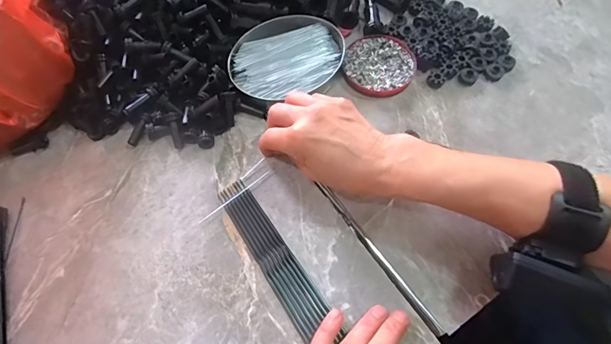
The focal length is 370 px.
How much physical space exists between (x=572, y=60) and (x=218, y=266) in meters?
0.46

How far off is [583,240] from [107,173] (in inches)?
16.58

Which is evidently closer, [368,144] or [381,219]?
[368,144]

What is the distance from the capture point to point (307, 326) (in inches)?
12.81

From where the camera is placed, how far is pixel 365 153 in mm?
315

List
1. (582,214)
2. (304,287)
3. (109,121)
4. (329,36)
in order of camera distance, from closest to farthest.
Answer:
(582,214) → (304,287) → (109,121) → (329,36)

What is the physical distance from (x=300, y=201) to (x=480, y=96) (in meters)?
0.23

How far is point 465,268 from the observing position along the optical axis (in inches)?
13.88

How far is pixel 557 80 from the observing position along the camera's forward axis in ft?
1.43

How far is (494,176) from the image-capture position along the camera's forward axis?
0.978ft

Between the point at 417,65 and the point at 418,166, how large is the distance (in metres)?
0.17

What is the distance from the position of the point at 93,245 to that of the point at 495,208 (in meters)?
0.35

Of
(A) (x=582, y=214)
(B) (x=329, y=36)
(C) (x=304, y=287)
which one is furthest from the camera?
(B) (x=329, y=36)

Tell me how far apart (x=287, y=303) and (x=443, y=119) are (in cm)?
25.4

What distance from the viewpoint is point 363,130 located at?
0.33m

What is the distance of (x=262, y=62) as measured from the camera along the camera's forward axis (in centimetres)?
41.1

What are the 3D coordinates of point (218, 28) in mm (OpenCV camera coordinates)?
(-102, -166, 409)

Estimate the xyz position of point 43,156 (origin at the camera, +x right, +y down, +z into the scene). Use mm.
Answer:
(-292, -17, 376)

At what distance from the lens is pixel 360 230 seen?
0.36 m

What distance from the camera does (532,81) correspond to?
0.43 meters

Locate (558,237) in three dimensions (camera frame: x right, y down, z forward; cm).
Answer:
(18.3, 4.7, 29.5)

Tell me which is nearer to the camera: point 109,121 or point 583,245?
point 583,245

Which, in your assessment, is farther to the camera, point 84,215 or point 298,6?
point 298,6
